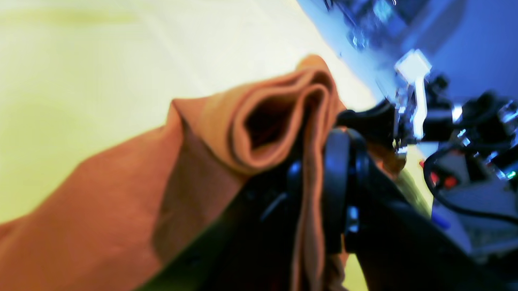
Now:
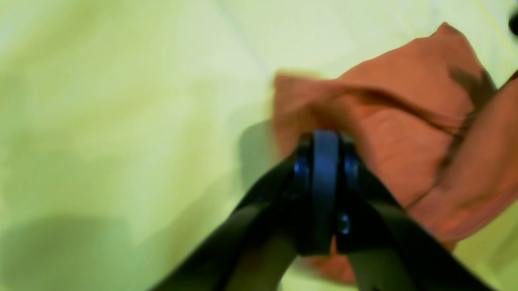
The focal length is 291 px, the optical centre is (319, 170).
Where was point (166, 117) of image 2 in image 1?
out of view
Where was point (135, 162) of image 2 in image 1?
out of view
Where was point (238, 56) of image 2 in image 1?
out of view
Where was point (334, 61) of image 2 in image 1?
[66, 165]
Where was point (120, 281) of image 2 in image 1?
out of view
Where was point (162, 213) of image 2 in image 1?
out of view
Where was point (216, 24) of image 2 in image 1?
out of view
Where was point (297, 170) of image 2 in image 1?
on the gripper
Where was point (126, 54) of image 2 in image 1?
out of view
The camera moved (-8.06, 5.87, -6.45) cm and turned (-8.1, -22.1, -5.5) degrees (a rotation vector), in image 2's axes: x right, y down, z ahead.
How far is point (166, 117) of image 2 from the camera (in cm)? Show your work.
Same point in image 1: out of view, so can't triangulate
Estimated depth: about 17.5 cm
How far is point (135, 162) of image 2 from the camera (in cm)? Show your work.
Same point in image 1: out of view, so can't triangulate
Estimated depth: about 16.1 cm
